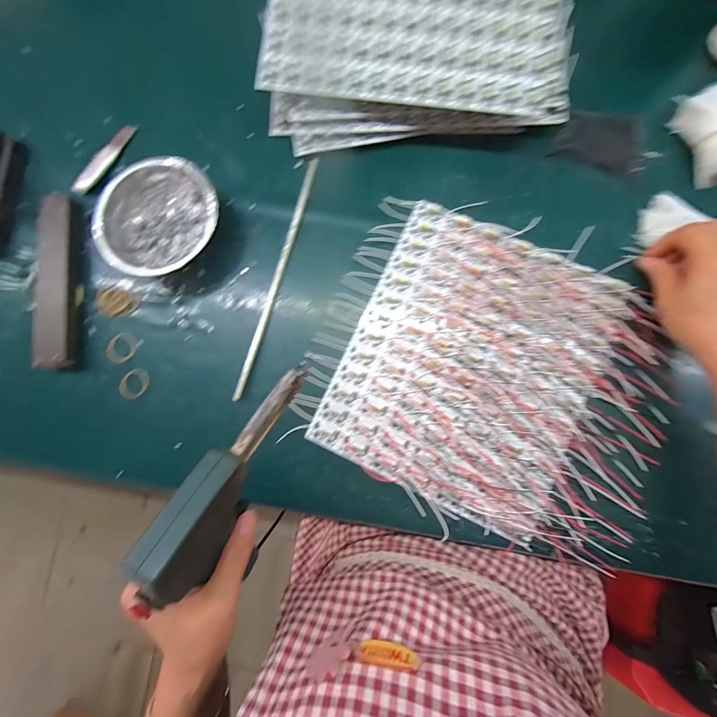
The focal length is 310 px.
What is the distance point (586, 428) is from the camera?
1.007ft

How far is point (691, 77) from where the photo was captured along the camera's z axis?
0.36 meters

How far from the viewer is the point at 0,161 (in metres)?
0.35

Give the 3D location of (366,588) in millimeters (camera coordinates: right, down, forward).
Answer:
(7, 202, 269)

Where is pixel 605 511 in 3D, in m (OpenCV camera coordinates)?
(0.242, 0.150, 0.300)

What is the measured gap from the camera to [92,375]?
0.35 meters

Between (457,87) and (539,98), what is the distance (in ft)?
0.26

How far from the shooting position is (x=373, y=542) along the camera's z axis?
1.196 feet

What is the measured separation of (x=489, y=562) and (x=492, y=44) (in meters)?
0.53

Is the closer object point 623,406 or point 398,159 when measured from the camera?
point 623,406

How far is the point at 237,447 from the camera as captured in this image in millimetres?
227

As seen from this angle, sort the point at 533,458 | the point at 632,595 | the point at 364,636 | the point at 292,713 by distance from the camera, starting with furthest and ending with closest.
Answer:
1. the point at 632,595
2. the point at 533,458
3. the point at 364,636
4. the point at 292,713

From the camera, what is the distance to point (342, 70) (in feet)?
1.02

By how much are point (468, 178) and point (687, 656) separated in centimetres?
77.7

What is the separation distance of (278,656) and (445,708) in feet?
0.40

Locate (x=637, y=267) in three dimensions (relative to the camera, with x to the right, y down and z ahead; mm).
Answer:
(295, -96, 326)

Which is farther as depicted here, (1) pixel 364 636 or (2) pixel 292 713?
(1) pixel 364 636

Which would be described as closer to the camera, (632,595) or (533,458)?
(533,458)

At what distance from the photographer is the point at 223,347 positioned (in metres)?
0.34

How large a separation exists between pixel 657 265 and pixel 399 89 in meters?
0.31

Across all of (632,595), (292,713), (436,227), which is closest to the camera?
(292,713)

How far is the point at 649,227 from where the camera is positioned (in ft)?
1.08

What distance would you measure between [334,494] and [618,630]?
57.8cm
